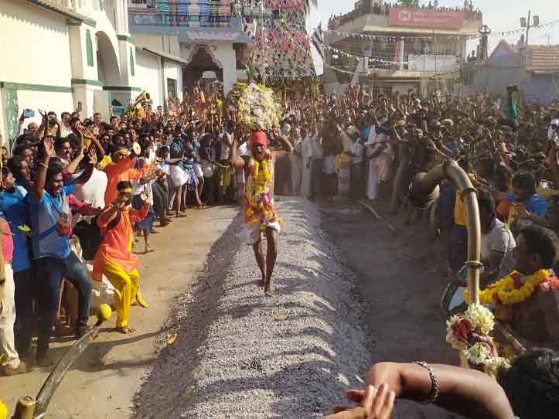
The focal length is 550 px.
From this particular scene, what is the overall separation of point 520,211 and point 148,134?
7.03 m

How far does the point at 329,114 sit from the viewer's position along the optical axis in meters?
15.0

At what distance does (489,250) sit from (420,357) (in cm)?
133

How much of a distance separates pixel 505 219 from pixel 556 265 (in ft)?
5.15

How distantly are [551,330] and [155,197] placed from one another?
8.64 m

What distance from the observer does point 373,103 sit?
1901 cm

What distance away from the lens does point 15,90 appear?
414 inches

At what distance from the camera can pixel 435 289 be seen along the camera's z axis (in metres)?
7.45

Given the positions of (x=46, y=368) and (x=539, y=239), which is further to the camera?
(x=46, y=368)

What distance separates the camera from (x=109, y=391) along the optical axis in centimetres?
506

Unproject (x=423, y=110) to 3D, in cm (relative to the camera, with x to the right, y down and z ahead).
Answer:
(363, -251, 1388)

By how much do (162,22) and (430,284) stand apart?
1147 inches

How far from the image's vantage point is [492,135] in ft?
30.7

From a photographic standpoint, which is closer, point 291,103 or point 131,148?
point 131,148

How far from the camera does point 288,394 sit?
4.30 metres

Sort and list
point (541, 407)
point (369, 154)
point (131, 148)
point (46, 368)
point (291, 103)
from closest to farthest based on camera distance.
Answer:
point (541, 407) → point (46, 368) → point (131, 148) → point (369, 154) → point (291, 103)

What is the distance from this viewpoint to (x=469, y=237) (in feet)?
6.78

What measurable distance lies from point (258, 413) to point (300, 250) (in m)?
4.42

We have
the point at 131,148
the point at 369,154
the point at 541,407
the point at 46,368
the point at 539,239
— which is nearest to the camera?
the point at 541,407

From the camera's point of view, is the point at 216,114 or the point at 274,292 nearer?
the point at 274,292

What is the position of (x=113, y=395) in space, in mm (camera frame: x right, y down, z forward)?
(-1496, 1674, 5000)

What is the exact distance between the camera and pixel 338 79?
139 ft

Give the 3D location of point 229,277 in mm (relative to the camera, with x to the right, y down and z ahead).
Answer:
(-666, 908, 7341)
